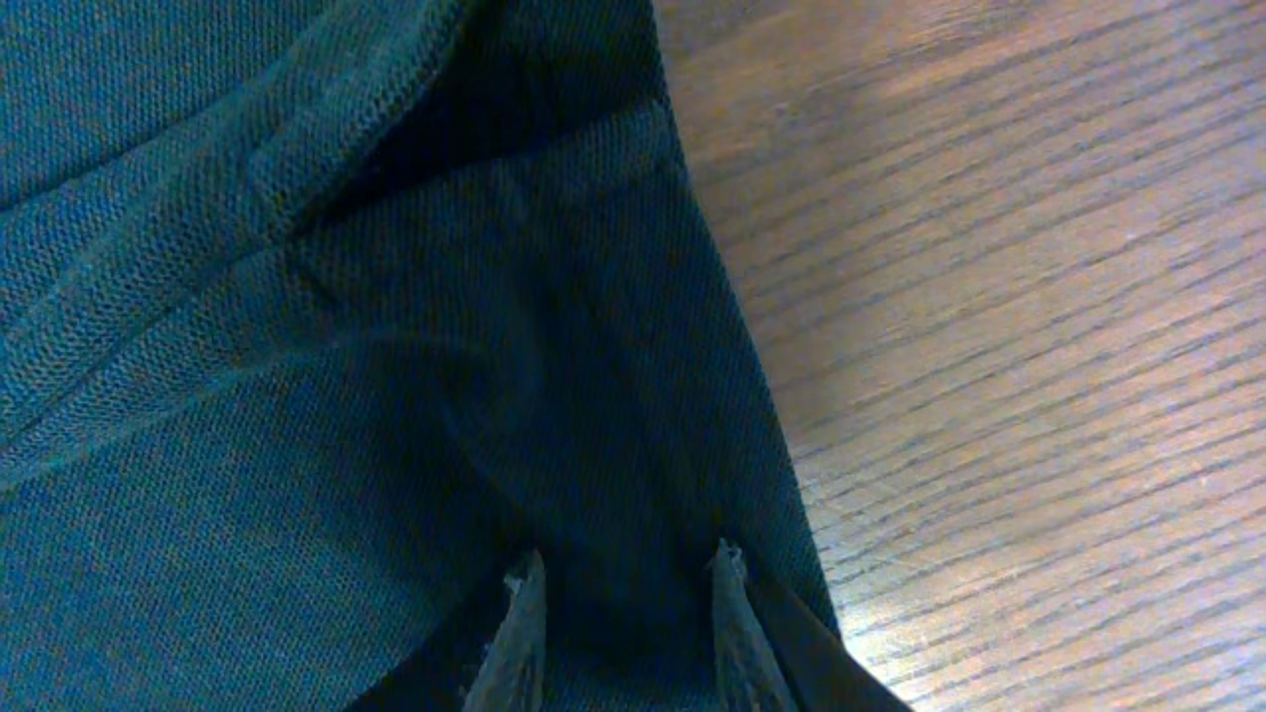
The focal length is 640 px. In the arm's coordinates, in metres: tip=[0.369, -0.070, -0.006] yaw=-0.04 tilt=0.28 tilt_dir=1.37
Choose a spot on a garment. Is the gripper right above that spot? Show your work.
Garment: pixel (380, 366)
Going straight down, the gripper lands at: (624, 581)
Gap right in the image ≈ -0.034 m
Gap up in the image ≈ 0.033 m
Image right, in the arm's axes = (cos(yaw), sin(yaw)) = (cos(-0.04), sin(-0.04)) = (0.999, -0.040)
Image up, in the arm's axes = (-sin(yaw), cos(yaw)) = (0.040, 0.999)
Move = gap right * image right + gap up * image up = -0.034 * (0.999, -0.040) + 0.033 * (0.040, 0.999) = (-0.033, 0.034) m
Target = tip + move = (0.369, -0.070) + (-0.033, 0.034) = (0.336, -0.036) m
Length of the move = sqrt((-0.033)^2 + 0.034^2) = 0.047 m
Lined up (within 0.02 m)? 0.047 >= 0.02, so no
